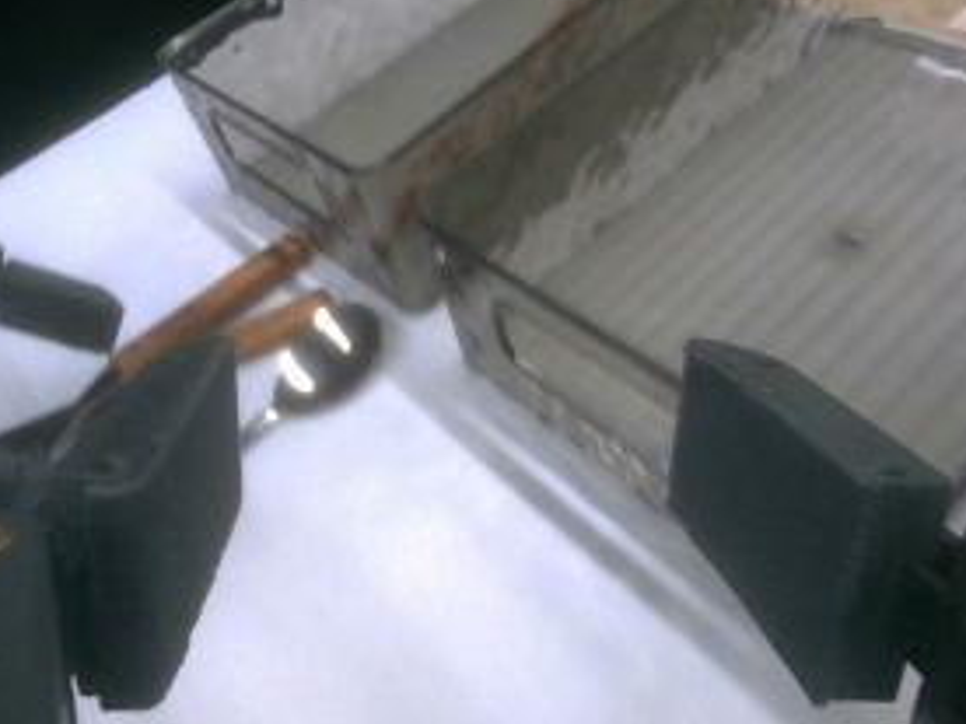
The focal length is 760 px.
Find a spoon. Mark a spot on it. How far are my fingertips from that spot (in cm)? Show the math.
Where the fingertips would meet: at (447, 380), depth ~ 11.2 cm
Spoon: at (330, 358), depth ~ 30.0 cm
Forward = object depth - fingertip depth = 30.0 - 11.2 = 18.8 cm
Right of the fingertips ~ -3.1 cm
Down from the fingertips ~ 0.2 cm
Total distance = sqrt(forward**2 + right**2 + down**2) = sqrt(18.8**2 + (-3.1)**2 + 0.2**2) = 19.1 cm
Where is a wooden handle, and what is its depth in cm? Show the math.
Pixel: (260, 274)
Opposite edges: (116, 375), (307, 241)
Size in pixels = sqrt((307 - 116)**2 + (375 - 241)**2) = 233 px
Real size ~ 9.9 cm
Depth = focal length * real size / size in pixels = 760 * 9.9 / 233 = 32.3 cm
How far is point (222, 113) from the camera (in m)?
0.317
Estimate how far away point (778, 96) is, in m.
0.332
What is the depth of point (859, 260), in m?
0.270
